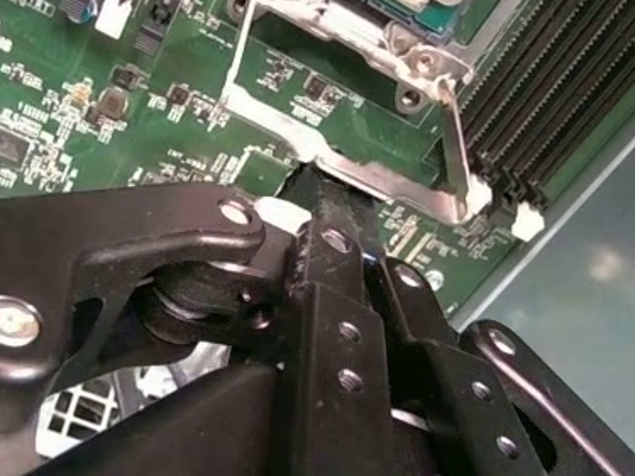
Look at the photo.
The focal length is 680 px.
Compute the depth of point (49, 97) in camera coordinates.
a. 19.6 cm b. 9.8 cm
a
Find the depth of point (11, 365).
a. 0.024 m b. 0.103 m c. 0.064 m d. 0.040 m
c
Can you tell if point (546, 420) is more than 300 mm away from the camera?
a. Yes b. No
b
